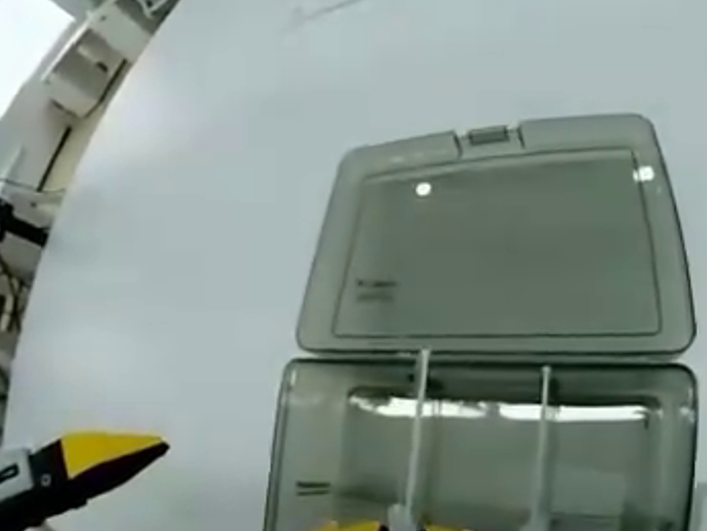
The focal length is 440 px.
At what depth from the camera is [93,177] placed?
0.579m

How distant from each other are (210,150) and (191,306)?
0.164 m

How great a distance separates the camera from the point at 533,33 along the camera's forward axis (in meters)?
0.259

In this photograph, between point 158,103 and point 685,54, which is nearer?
point 685,54

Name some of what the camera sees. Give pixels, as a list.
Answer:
- long clear divider (414, 447)
- open clear plastic box (484, 468)

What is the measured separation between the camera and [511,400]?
0.562ft

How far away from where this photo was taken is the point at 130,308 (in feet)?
1.182

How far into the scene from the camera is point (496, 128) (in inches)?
7.87

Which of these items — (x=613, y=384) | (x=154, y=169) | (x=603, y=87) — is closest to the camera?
(x=613, y=384)

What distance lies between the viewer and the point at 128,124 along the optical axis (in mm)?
588

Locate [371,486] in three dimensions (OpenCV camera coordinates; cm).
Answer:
(0.7, 10.4, 18.6)

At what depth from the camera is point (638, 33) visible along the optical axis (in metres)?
0.218

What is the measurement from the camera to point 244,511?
0.713ft

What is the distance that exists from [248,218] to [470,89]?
179 mm

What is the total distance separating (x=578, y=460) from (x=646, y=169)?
0.131 metres

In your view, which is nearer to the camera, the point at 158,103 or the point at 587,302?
the point at 587,302

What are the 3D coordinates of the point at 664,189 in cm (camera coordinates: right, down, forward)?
(12.6, -3.7, 14.5)

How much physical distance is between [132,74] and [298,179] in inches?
26.81
